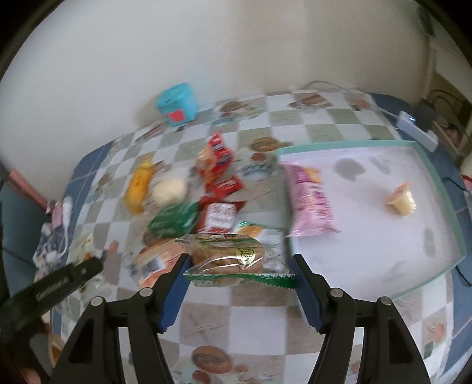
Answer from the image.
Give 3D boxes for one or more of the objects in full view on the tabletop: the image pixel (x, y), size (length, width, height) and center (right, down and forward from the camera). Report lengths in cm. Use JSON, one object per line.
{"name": "green snack package", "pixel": [177, 221], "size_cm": [7.2, 4.5, 4.3], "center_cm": [-8.2, 4.4, 24.0]}
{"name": "red candy wrapper", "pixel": [216, 216], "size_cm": [5.4, 4.8, 3.2], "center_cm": [-1.8, 3.5, 23.4]}
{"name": "red candy wrapper", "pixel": [212, 162], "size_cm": [6.0, 5.6, 4.4], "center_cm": [-3.4, -4.6, 28.7]}

